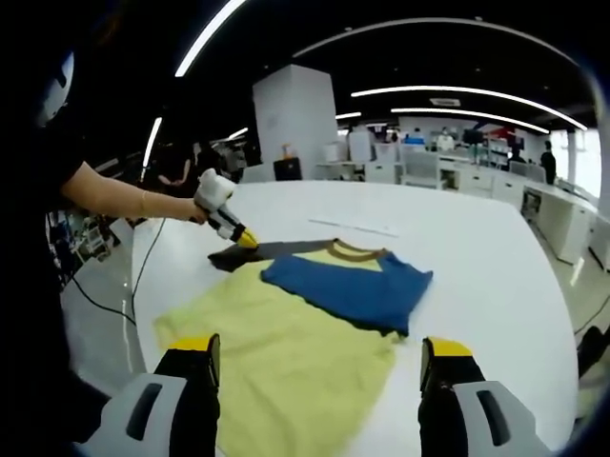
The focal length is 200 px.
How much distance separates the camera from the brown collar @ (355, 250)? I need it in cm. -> That's 43.4 centimeters.
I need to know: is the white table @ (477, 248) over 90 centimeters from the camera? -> No.
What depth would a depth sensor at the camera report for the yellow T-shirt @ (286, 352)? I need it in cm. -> The depth is 22.7 centimeters.
